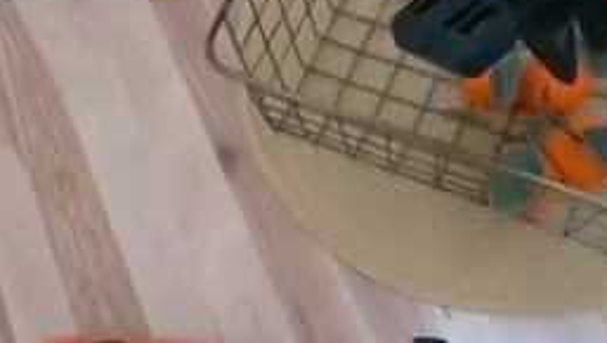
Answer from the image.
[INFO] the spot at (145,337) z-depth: 50 cm.
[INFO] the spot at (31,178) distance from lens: 55 cm.
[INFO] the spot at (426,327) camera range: 49 cm.
